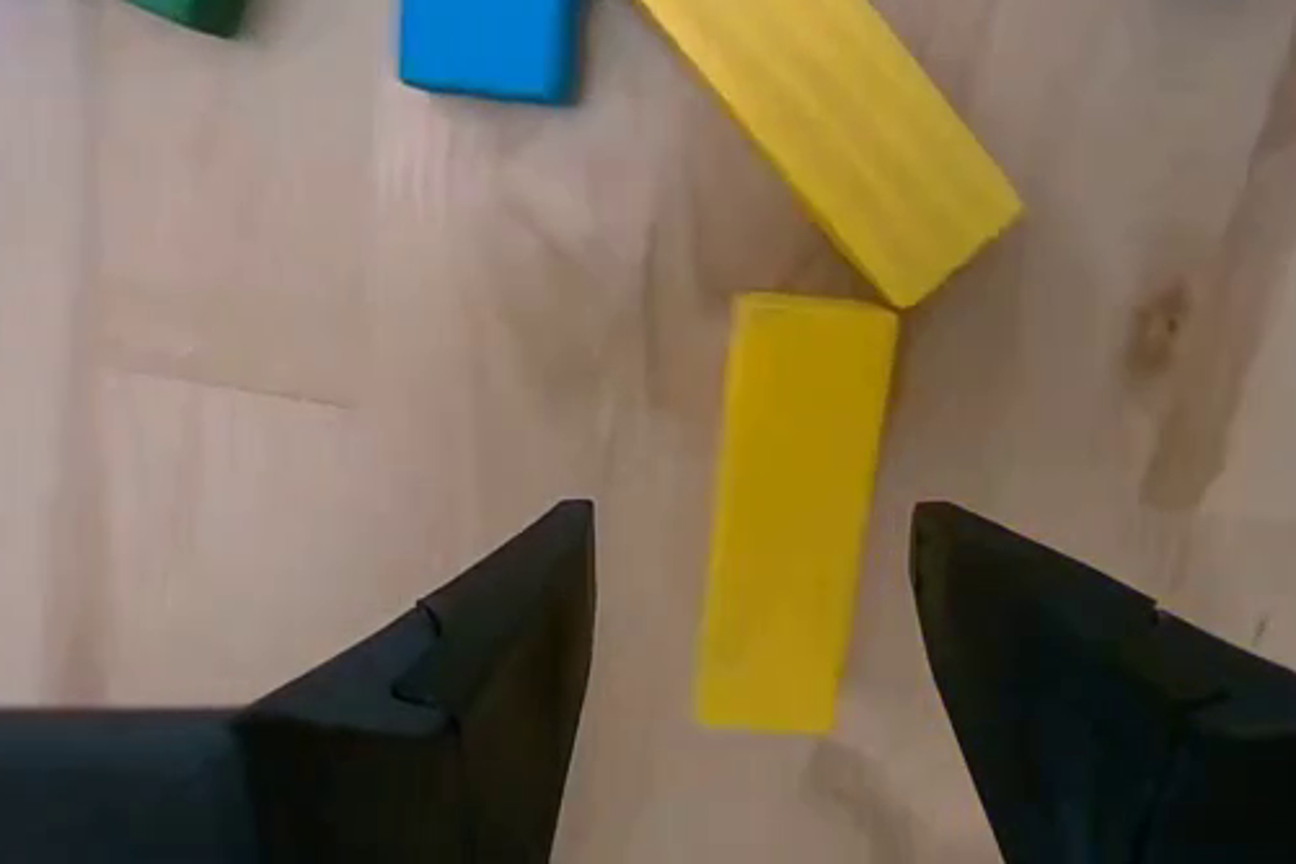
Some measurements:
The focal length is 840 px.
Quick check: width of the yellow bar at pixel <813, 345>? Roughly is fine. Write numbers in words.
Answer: Two centimetres.
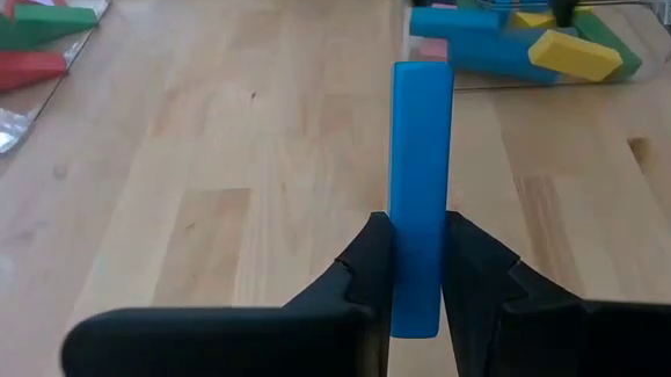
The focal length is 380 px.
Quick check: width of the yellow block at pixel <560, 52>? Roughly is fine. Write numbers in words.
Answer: Three centimetres.
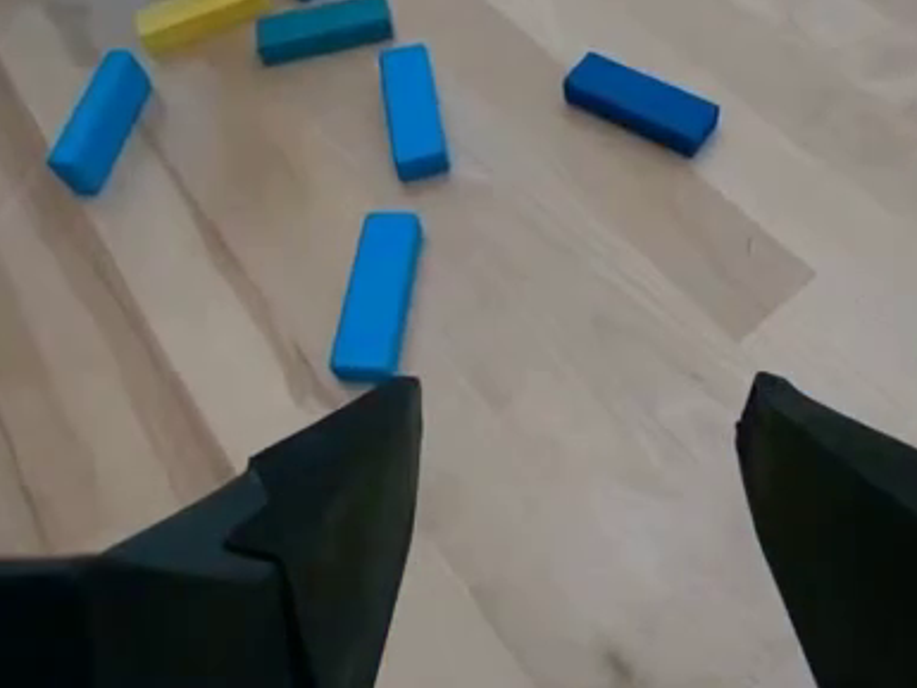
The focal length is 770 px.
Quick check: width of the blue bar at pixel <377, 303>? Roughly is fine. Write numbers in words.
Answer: Three centimetres.
